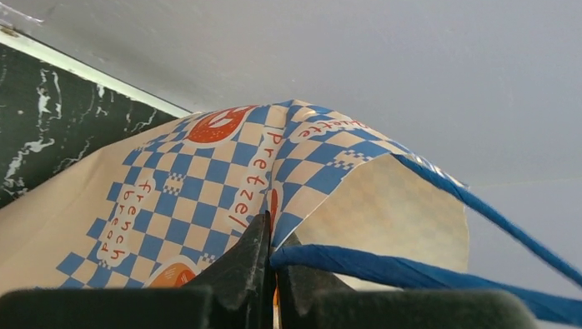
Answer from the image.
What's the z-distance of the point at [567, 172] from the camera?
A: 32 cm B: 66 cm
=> B
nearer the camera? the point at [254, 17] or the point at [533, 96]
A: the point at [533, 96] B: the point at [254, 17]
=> B
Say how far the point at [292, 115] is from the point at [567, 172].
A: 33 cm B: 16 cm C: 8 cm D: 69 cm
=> D
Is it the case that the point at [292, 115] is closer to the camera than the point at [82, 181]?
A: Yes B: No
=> A
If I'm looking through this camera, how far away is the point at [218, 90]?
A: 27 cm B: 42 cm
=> B
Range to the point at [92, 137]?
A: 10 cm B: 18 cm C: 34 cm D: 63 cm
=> C
